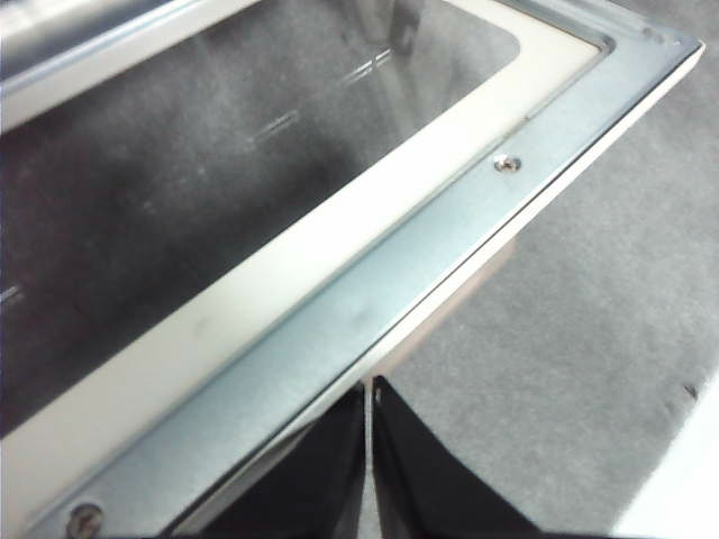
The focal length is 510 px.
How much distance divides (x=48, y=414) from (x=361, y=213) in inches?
3.21

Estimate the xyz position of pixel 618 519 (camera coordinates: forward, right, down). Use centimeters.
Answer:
(24.0, 11.7, 11.7)

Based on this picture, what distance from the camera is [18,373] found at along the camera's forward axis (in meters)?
0.181

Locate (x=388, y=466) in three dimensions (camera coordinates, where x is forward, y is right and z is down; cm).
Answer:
(8.7, 0.3, 3.3)

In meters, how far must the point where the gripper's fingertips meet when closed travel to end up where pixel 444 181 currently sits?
0.057

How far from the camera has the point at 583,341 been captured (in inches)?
10.19

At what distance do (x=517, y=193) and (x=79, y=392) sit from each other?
0.109 metres

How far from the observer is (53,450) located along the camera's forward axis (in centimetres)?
10.3

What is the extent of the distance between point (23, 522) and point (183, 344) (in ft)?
0.143

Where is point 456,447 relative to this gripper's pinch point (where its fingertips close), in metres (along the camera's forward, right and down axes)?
(0.104, 0.038, 0.049)

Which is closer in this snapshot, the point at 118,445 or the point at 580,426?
the point at 118,445

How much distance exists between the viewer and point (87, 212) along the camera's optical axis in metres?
0.201

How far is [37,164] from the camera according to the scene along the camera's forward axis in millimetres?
199

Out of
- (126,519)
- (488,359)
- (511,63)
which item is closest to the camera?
(126,519)

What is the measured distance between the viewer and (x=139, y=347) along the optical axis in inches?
4.46

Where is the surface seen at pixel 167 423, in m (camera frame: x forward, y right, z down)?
(0.104, -0.041, 0.031)

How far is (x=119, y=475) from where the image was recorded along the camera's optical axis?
9.9 centimetres

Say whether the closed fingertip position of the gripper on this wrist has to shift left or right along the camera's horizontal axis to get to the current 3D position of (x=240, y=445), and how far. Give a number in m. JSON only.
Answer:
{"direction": "left", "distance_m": 0.026}

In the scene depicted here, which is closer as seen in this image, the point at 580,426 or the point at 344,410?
the point at 344,410

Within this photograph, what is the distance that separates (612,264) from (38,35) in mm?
283

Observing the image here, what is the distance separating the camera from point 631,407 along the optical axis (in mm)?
257

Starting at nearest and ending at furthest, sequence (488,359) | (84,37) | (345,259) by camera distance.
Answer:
(345,259) < (84,37) < (488,359)

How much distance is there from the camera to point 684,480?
0.836 ft

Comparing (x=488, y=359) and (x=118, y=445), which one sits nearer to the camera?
(x=118, y=445)

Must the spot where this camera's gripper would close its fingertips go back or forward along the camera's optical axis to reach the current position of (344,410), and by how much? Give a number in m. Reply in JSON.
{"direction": "back", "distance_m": 0.022}

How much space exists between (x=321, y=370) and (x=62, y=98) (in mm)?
171
